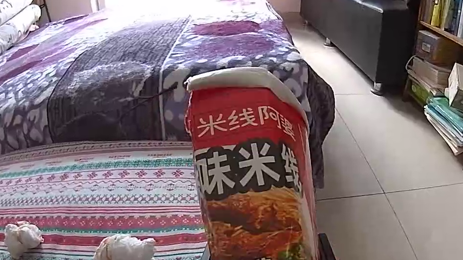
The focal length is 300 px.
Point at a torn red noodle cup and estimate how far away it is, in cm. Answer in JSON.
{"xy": [246, 124], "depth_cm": 9.2}
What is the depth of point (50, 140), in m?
0.504
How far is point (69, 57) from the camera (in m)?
0.623
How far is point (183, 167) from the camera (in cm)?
43.8
